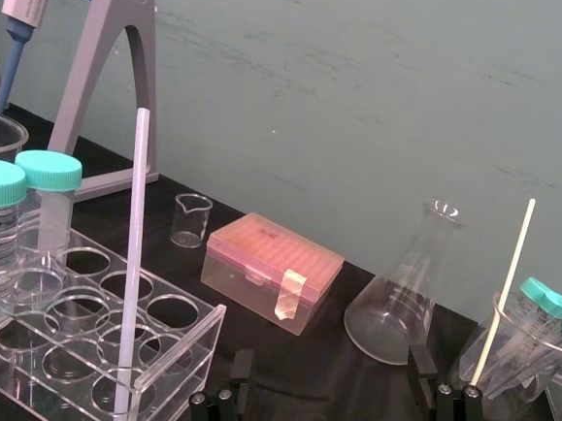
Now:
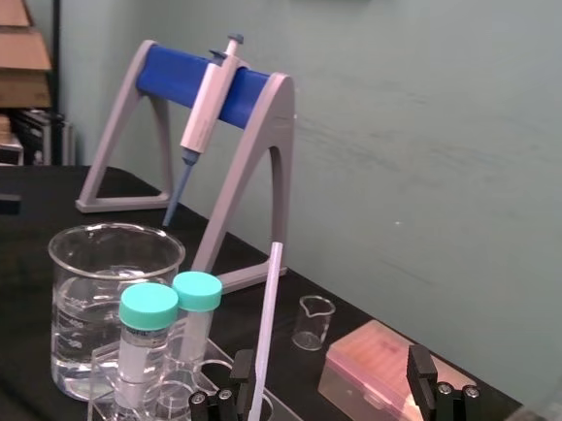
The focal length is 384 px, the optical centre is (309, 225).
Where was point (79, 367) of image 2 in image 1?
out of view
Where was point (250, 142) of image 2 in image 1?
[101, 14]
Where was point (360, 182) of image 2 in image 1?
[234, 88]
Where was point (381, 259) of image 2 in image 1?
[258, 169]
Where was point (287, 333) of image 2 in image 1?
[165, 234]
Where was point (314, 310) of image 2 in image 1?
[192, 206]
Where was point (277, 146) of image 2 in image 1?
[135, 26]
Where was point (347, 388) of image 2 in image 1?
[230, 273]
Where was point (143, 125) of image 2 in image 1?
out of view
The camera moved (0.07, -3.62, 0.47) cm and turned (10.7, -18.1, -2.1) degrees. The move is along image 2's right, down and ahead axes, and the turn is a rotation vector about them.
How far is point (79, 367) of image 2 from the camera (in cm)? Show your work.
In image 1: out of view, so can't triangulate
Depth by eye ≈ 27.6 cm
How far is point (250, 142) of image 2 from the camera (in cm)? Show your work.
In image 1: (101, 14)
Lens distortion: small
Corrected for the turn = (101, 14) rotated by (-10.7, 18.1, 2.1) degrees = (253, 111)
Shift in y = 111 - 142 = -31 px
Pixels from centre = 111 - 225 = -114 px
Depth = (focal length · move down - pixels from centre · move ahead) / shift = (384 · (-3.62) - (-114) · 0.47) / (-31) = (-1390.08 - (-53.58)) / (-31) = -1336.5 / (-31) = 43.1 cm
